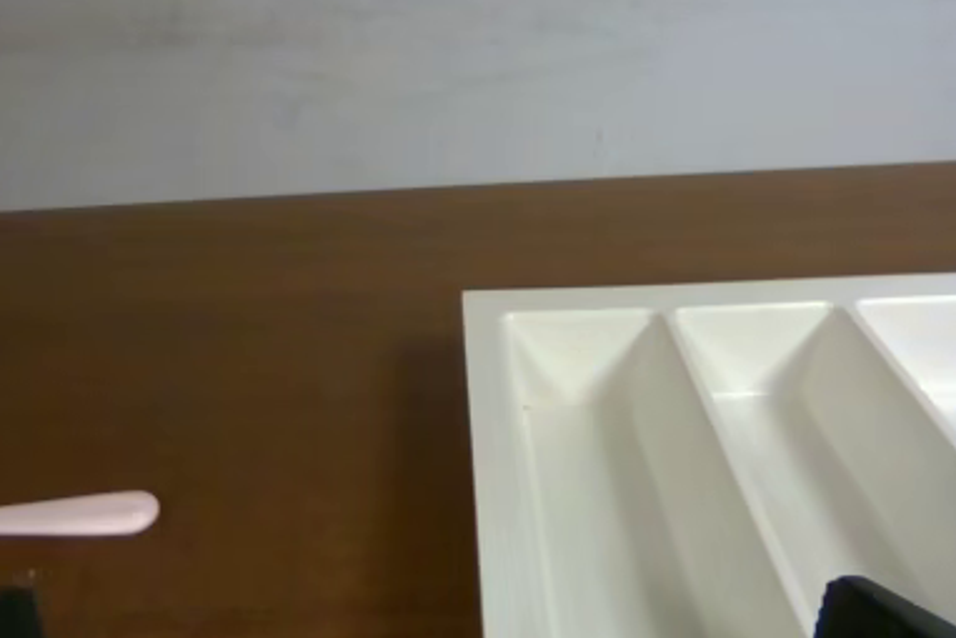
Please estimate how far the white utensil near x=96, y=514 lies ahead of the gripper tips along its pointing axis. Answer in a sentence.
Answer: The fingertips would draw even with the white utensil near x=96, y=514 after a forward move of 0.202 m.
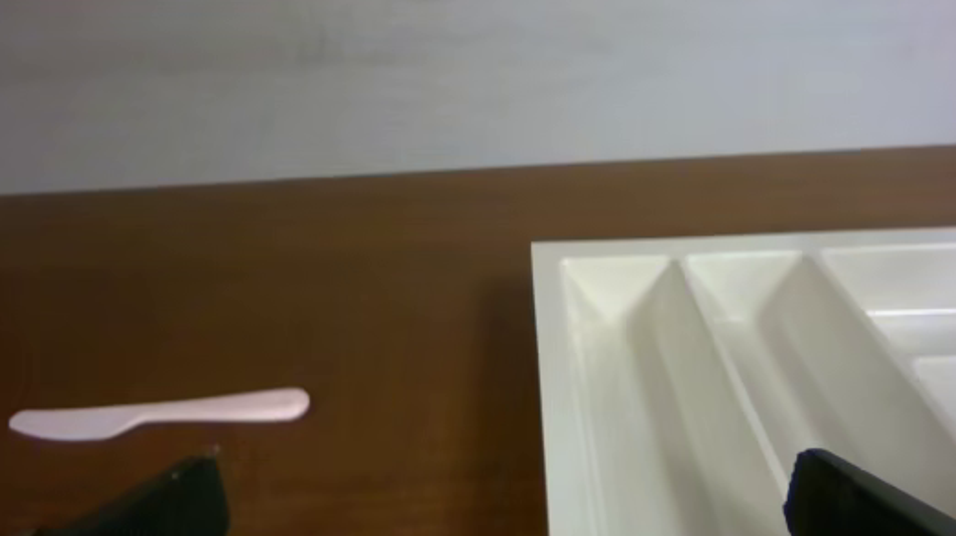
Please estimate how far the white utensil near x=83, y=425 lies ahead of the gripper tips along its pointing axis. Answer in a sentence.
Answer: The fingertips would draw even with the white utensil near x=83, y=425 after a forward move of 0.193 m.
